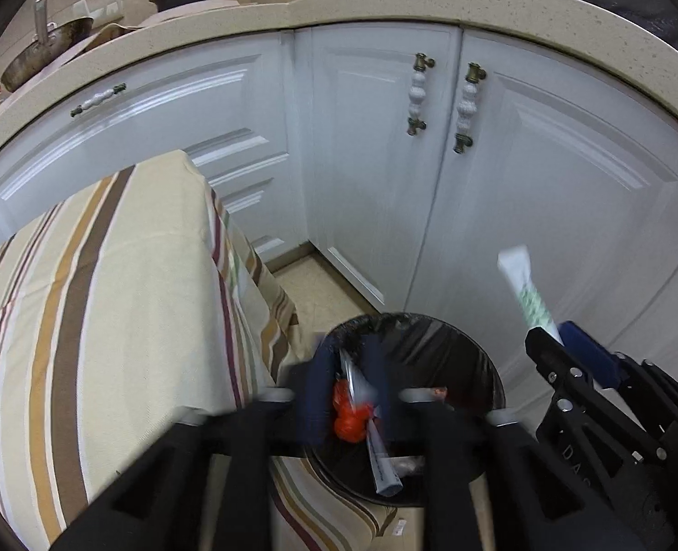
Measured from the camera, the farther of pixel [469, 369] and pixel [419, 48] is pixel [469, 369].
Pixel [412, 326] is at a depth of four hundred three millimetres.
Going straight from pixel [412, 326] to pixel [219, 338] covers three hundred eight millimetres.
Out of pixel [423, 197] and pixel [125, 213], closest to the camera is pixel [125, 213].
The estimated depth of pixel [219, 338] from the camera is one hundred fifty-seven millimetres.
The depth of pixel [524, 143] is two hundred forty-three millimetres.
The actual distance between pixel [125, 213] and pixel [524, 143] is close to four hundred twenty-six millimetres.
